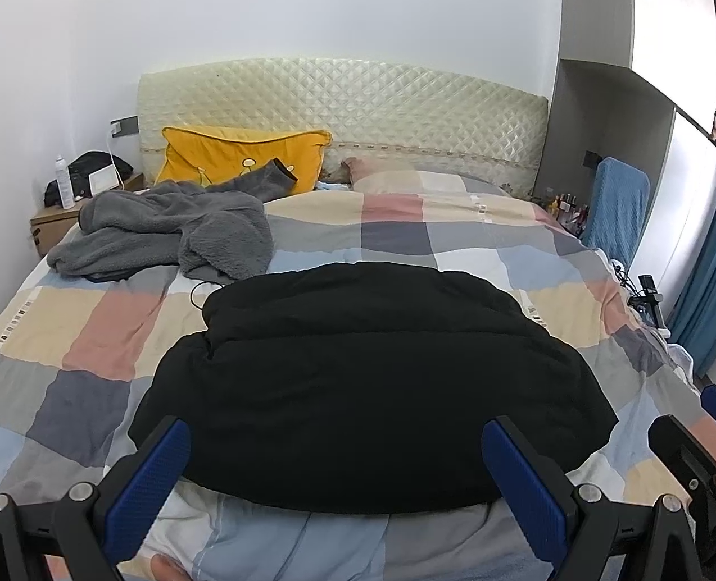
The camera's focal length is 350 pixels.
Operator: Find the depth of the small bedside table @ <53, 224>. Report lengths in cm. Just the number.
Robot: 94.6
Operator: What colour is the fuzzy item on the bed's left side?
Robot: The fuzzy item is grey.
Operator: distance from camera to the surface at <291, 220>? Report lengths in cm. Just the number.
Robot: 88.1
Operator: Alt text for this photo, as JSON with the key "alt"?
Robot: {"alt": "A bedroom seen from between robot grippers, with folded clothing lying on a bed with a checked cover"}
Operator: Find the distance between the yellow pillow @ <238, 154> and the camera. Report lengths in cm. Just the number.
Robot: 111.3
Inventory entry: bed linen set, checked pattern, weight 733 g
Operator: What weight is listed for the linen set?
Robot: The listed weight is 733 g.
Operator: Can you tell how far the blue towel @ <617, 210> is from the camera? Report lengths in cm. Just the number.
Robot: 105.2
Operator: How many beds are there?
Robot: Just one bed.
